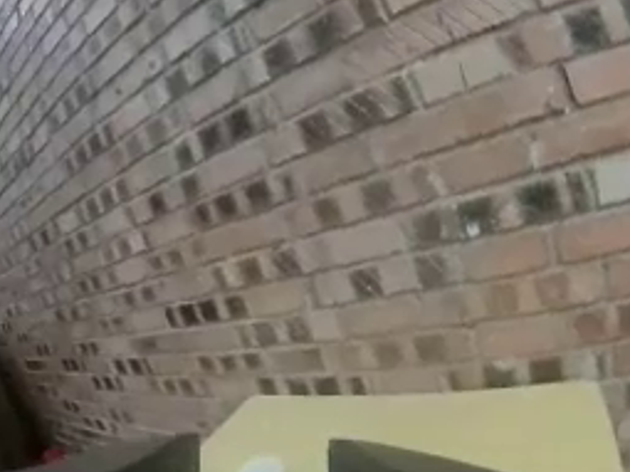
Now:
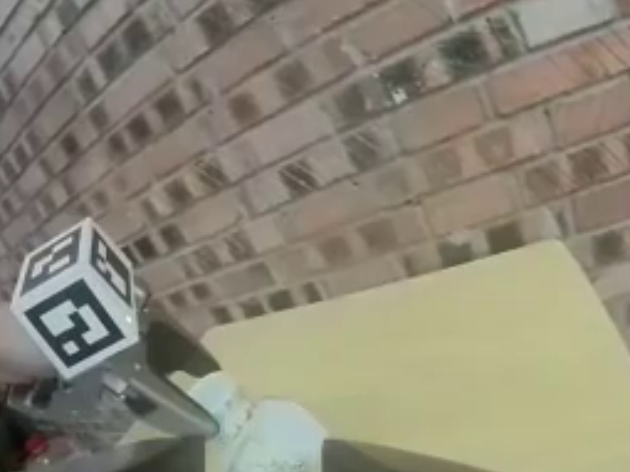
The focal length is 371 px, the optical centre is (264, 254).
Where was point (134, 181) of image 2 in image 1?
[211, 250]
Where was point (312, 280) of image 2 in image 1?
[360, 374]
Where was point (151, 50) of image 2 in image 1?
[251, 139]
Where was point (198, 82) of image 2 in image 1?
[290, 178]
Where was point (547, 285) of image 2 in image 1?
[575, 426]
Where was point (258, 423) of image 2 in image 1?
out of view
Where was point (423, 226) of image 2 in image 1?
[473, 347]
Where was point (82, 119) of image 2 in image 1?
[173, 184]
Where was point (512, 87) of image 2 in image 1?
[577, 238]
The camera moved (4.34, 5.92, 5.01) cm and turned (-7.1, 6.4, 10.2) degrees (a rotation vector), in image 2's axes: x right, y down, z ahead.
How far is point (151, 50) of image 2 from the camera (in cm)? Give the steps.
Same point in image 1: (251, 139)
Lens distortion: too large to triangulate
Depth by eye ~ 49.7 cm
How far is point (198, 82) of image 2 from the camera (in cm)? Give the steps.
Same point in image 1: (290, 178)
Lens distortion: too large to triangulate
Depth by eye ~ 49.8 cm
